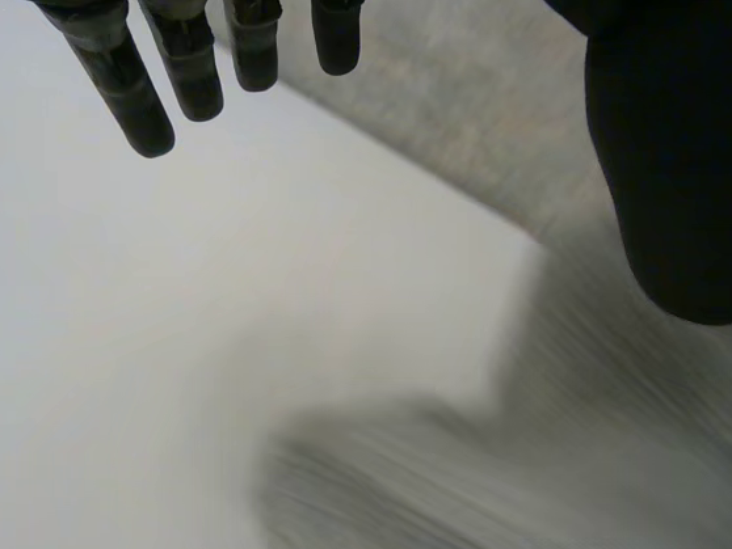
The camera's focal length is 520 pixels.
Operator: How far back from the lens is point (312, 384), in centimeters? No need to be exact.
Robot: Maybe 44 centimeters.
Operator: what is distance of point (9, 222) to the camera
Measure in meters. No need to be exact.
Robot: Somewhere near 0.42 meters.
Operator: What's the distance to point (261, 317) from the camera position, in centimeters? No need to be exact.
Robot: It's 45 centimeters away.
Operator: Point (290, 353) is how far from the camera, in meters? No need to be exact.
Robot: It's about 0.44 meters away.
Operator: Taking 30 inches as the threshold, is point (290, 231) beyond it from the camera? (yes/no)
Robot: No.
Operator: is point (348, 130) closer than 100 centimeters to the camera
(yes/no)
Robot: Yes.
